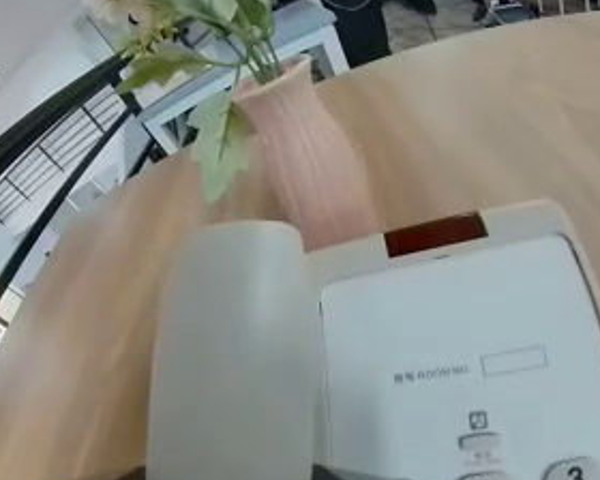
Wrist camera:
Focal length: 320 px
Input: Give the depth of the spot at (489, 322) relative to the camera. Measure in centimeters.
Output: 10.5 centimeters
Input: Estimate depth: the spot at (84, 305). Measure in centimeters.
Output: 34.3 centimeters
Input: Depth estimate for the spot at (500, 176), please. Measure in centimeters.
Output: 24.0 centimeters
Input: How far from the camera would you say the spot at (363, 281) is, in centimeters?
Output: 13.1 centimeters
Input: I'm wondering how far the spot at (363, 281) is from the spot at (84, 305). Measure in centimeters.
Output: 36.8 centimeters
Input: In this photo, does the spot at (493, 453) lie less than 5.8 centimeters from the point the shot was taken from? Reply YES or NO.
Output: NO
